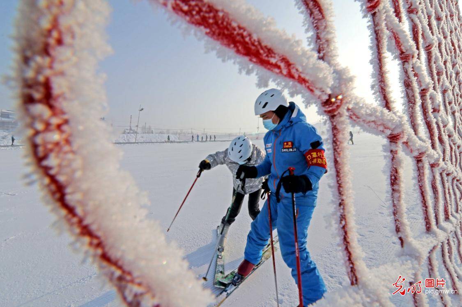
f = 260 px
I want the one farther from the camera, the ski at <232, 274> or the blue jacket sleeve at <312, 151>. the ski
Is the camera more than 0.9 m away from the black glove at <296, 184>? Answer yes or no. yes
